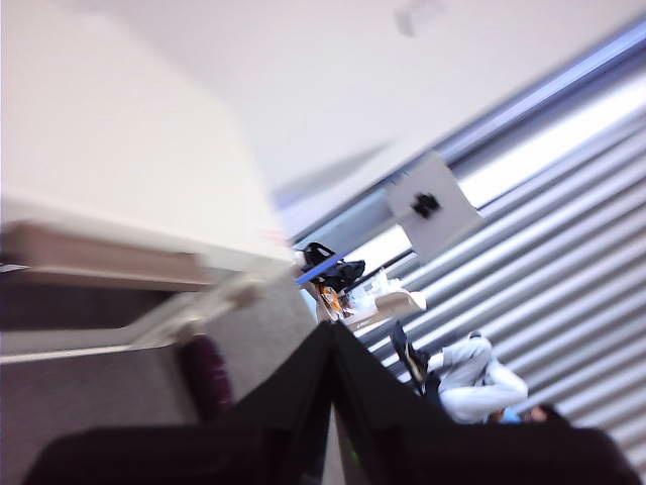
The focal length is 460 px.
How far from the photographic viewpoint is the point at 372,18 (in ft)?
2.59

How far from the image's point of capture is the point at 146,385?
0.49m

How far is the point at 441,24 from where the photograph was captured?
905 mm

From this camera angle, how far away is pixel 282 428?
0.07 metres

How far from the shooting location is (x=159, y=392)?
0.50m

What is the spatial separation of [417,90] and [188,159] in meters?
0.84

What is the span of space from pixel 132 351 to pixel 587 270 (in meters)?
2.80

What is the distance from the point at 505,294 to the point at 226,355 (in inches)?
99.55

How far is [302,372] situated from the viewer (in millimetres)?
98

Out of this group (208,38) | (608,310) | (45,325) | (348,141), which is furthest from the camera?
(608,310)

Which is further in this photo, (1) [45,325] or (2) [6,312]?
(1) [45,325]

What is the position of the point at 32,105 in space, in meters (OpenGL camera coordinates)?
(-0.166, 0.076, -0.256)

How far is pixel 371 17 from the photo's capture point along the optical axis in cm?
78.9

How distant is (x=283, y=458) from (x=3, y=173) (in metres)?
0.21

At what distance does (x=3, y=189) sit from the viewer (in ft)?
0.68

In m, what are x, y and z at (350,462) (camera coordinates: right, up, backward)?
(0.004, -0.046, -0.097)

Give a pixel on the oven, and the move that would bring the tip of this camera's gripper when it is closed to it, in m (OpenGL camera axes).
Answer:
(111, 162), offset (-0.141, 0.081, -0.171)

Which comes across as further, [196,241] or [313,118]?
[313,118]
